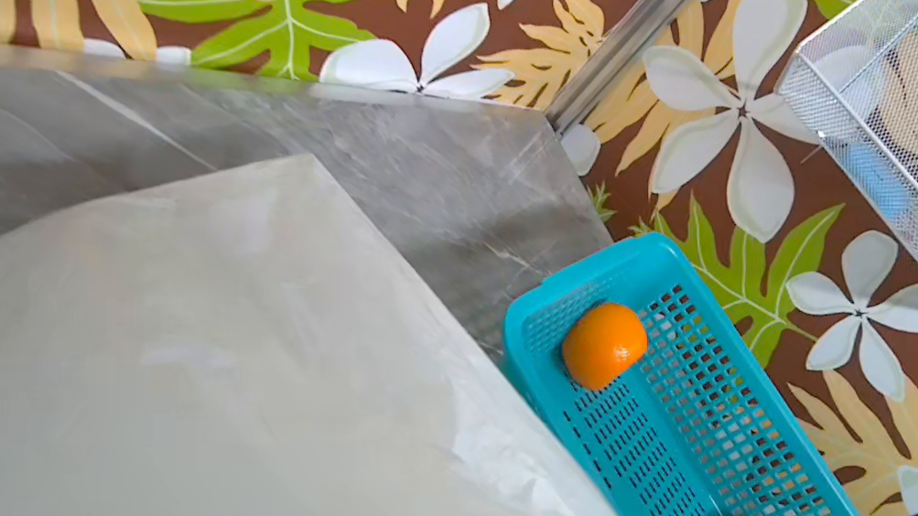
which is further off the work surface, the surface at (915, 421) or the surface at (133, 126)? the surface at (915, 421)
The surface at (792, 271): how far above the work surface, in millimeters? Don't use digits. one hundred thirty-four millimetres
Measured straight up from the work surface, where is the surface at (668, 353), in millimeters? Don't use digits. thirty-seven millimetres
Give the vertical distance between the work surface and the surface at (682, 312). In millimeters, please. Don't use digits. seventy-three millimetres
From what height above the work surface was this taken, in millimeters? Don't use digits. three hundred sixty-three millimetres
